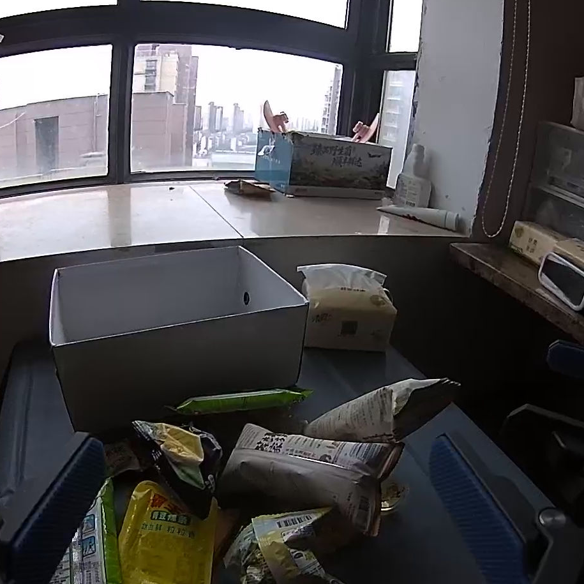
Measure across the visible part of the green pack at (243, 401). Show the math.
True size ~ 13.5 cm
Opposite edges: (174, 408), (309, 395)
Size in the image = sqrt((309 - 174)**2 + (408 - 395)**2) = 136 px
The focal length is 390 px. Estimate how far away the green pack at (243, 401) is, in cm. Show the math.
Depth = focal length * true size / size in the image = 390 * 13.5 / 136 = 38.7 cm
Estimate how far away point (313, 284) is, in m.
0.59
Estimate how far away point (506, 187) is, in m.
0.75
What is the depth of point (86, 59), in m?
0.80
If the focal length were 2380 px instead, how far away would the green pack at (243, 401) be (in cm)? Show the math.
Depth = focal length * true size / size in the image = 2380 * 13.5 / 136 = 236.2 cm
